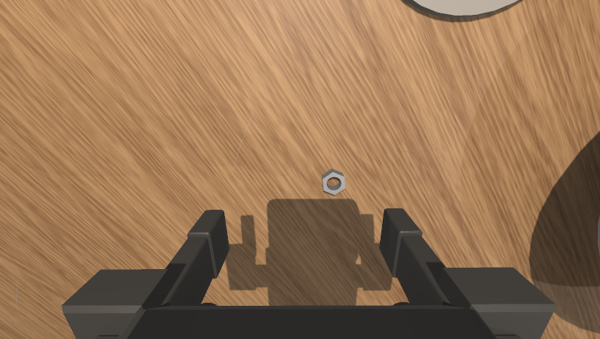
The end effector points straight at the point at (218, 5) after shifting 42 mm left and 94 mm up.
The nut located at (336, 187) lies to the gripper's right.
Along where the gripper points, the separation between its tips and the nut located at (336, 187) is 46 mm.
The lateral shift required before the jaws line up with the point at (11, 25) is 153 mm left.
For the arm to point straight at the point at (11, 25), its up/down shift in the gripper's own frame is 86 mm up.
